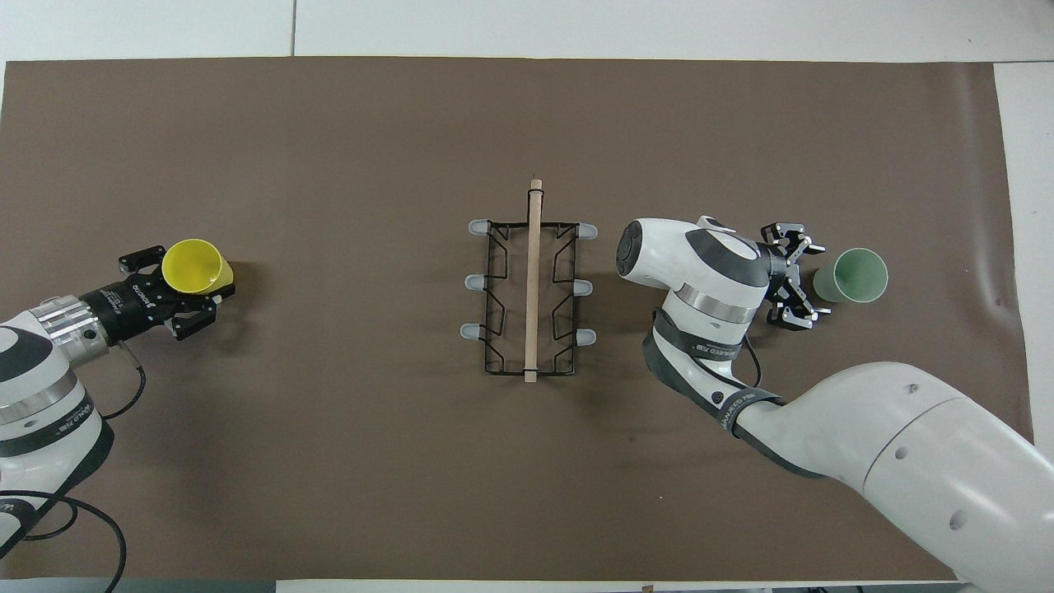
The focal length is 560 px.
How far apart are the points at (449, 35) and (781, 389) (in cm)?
75.5
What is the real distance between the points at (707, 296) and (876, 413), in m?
0.211
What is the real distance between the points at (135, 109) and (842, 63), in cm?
112.2
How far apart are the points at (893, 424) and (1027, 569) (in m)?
0.107
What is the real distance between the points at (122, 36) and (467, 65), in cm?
56.6
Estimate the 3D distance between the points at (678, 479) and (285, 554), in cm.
57.8
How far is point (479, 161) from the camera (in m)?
0.884
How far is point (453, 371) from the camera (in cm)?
84.4
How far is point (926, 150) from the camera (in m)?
0.882
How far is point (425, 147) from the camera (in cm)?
88.5
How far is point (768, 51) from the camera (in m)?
0.907
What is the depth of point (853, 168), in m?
0.878
